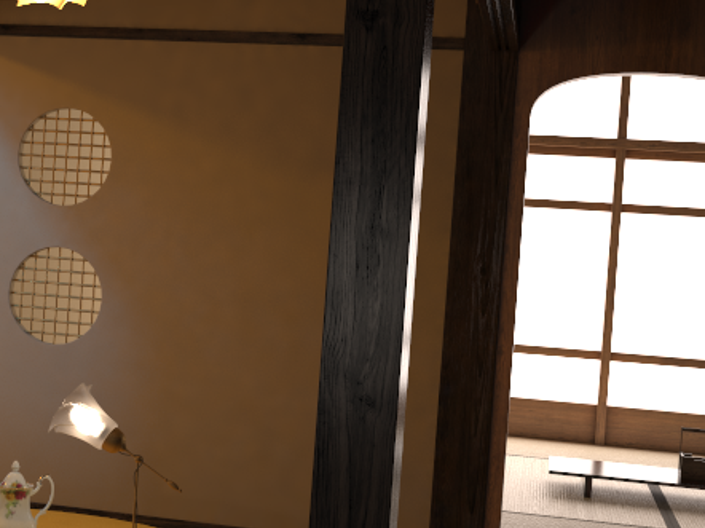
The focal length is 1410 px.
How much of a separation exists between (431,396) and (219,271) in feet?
3.30

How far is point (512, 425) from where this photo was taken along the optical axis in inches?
390

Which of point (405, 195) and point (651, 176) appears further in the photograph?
point (651, 176)

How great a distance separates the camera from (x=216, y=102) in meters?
5.87

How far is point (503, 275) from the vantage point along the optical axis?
18.7 feet

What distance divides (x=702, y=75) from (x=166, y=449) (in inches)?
102

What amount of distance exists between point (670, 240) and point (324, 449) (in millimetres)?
12472

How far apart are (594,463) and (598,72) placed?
9.63ft

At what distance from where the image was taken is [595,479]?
8.15m

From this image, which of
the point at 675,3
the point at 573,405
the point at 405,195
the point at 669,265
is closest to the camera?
the point at 405,195

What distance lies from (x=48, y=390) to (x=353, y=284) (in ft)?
14.2

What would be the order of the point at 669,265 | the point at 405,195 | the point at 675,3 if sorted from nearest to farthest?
the point at 405,195 < the point at 675,3 < the point at 669,265

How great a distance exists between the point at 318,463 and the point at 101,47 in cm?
436

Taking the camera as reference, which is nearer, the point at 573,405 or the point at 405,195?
the point at 405,195

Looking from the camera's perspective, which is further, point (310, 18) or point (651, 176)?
point (651, 176)

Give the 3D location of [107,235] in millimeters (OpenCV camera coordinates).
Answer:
(-1037, -122, 5929)

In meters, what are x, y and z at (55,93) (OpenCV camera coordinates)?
(-1.27, -0.73, 5.96)

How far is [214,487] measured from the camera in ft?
19.2

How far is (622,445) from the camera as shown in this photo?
32.2 feet

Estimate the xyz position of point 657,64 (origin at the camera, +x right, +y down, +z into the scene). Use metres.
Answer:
(1.17, -0.77, 5.64)

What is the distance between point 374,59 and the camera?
73.1 inches

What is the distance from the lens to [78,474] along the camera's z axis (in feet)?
19.5

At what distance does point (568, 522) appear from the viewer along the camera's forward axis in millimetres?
6679
